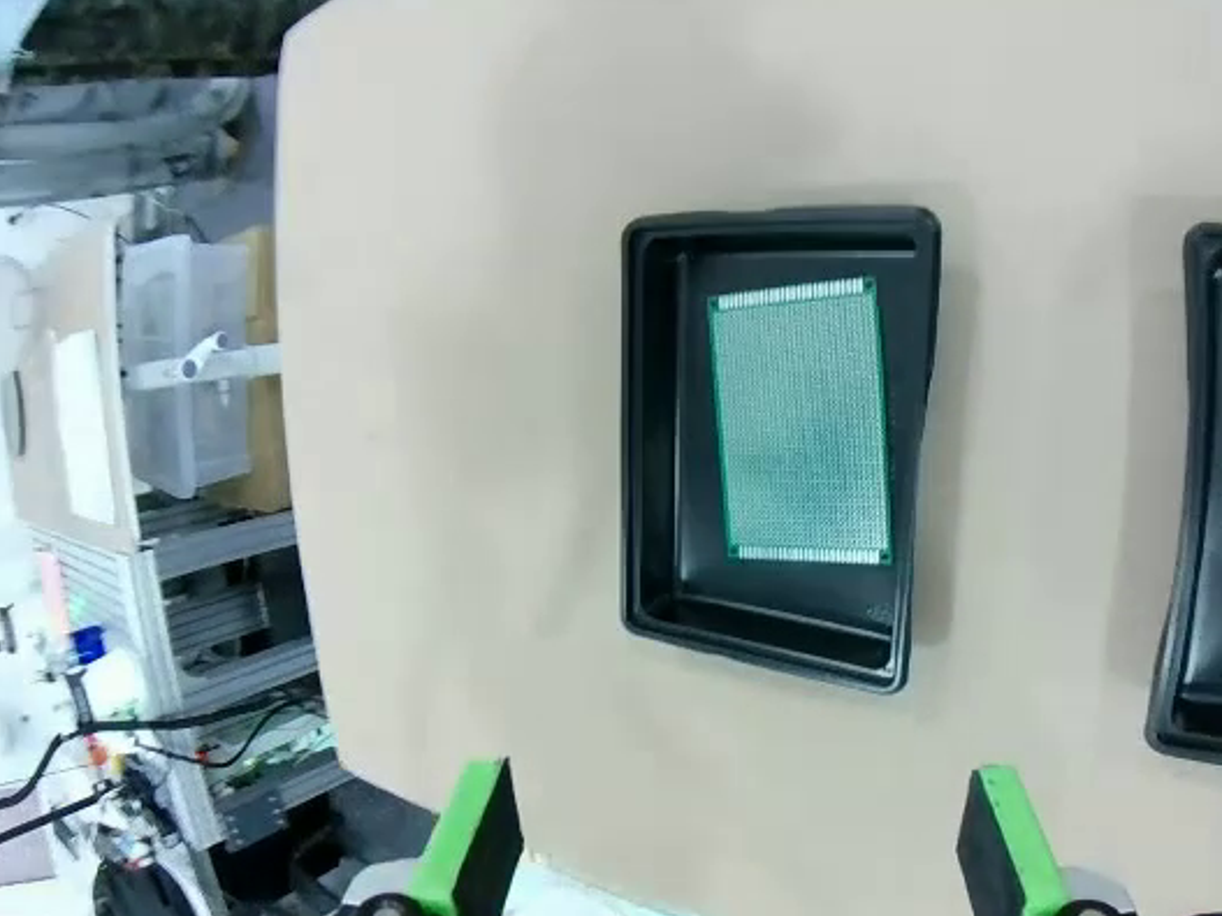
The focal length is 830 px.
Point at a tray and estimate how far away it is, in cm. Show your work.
Location: (812, 620)
Endpoints: (781, 212), (781, 669)
Size in the image = 669 − 212 = 457 px
Actual size ≈ 18.9 cm
Distance from the camera = focal length × actual size ÷ size in the image = 830 × 18.9 ÷ 457 = 34.3 cm
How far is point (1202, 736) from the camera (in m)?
0.265
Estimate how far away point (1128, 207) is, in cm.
26.6
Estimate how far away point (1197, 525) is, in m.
0.254
